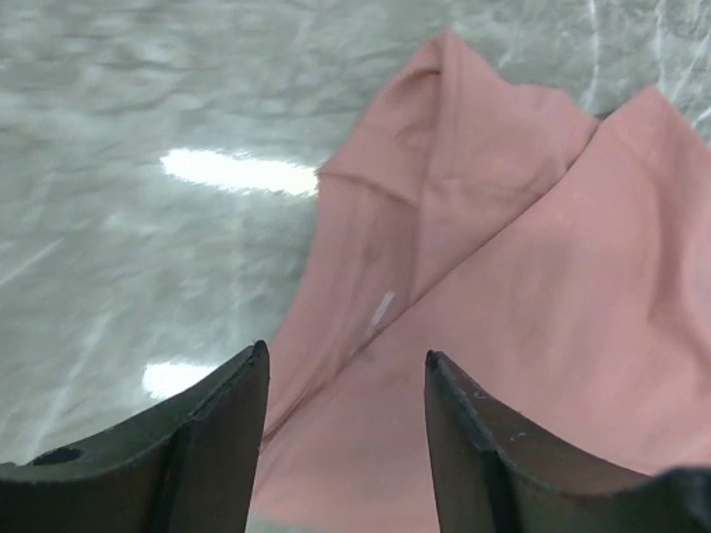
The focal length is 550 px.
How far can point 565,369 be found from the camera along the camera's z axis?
0.879 ft

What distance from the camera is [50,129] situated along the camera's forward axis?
0.814 ft

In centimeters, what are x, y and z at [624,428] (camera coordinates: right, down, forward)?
(14.2, 8.5, 27.7)

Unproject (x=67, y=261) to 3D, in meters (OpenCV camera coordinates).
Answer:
(-0.133, -0.002, 0.254)

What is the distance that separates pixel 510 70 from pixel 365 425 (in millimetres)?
187

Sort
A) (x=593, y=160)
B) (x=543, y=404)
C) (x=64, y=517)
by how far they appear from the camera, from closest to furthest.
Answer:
(x=64, y=517) → (x=593, y=160) → (x=543, y=404)

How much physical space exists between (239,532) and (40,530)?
75mm

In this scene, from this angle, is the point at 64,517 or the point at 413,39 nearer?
the point at 64,517

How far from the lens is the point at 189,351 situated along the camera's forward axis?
261mm

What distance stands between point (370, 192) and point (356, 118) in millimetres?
35

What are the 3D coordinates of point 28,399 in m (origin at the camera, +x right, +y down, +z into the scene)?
(-0.156, 0.063, 0.258)

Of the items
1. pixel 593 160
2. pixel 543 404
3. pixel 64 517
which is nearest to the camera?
pixel 64 517

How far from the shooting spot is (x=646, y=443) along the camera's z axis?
0.277m

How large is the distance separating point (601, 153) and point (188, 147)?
191mm

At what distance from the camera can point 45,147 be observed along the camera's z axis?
0.816ft

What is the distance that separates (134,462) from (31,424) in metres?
0.234

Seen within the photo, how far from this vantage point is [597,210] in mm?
251

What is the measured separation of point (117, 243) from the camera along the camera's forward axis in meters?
0.255

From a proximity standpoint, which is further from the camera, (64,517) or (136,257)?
(136,257)

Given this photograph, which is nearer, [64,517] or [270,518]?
[64,517]

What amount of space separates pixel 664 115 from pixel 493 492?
24.7 centimetres

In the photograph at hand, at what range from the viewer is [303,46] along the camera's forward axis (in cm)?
25.3

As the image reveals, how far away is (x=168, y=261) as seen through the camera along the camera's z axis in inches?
10.12
